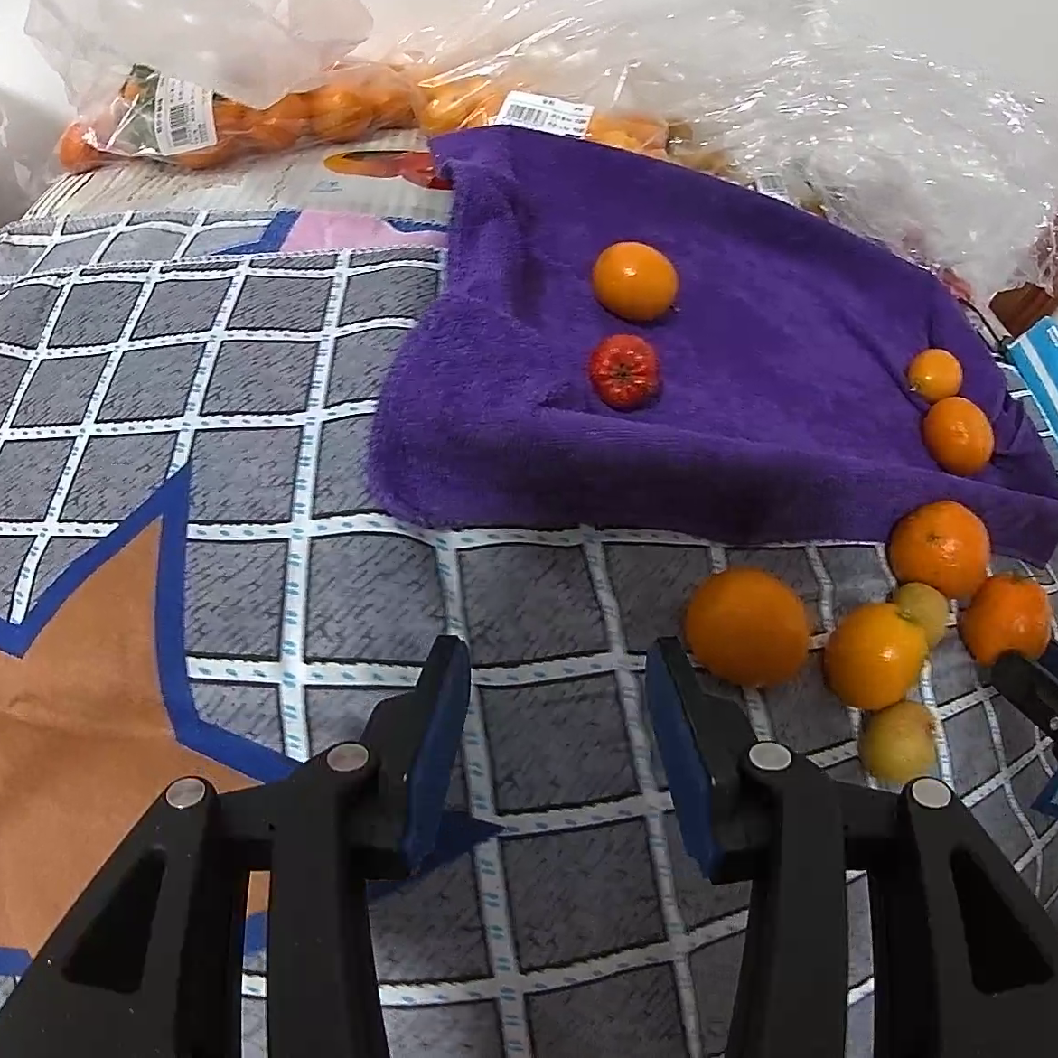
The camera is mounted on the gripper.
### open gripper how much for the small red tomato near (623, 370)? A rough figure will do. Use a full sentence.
Edge to edge, the small red tomato near (623, 370) spans 2 cm.

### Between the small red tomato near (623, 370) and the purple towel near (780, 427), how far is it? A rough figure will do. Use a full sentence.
Between the purple towel near (780, 427) and the small red tomato near (623, 370), the distance is 8 cm.

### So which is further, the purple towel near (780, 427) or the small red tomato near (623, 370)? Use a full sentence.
In terms of distance to the camera, between the purple towel near (780, 427) and the small red tomato near (623, 370) the larger belongs to the purple towel.

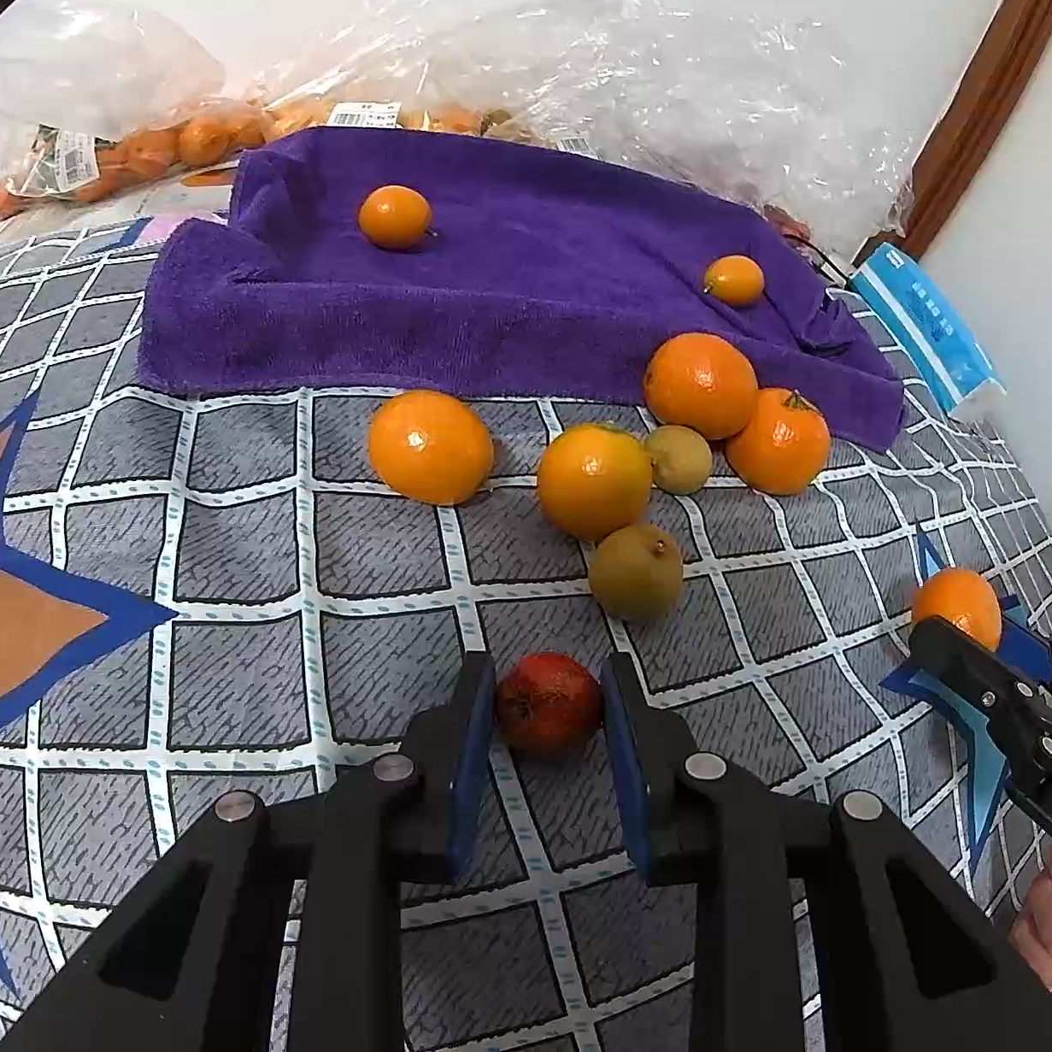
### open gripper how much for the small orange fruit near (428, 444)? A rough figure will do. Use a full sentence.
Edge to edge, the small orange fruit near (428, 444) spans 4 cm.

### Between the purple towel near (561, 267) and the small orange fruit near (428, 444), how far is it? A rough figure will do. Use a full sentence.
Between the small orange fruit near (428, 444) and the purple towel near (561, 267), the distance is 16 cm.

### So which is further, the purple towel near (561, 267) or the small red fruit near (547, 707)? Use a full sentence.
In terms of distance to the camera, between the purple towel near (561, 267) and the small red fruit near (547, 707) the larger belongs to the purple towel.

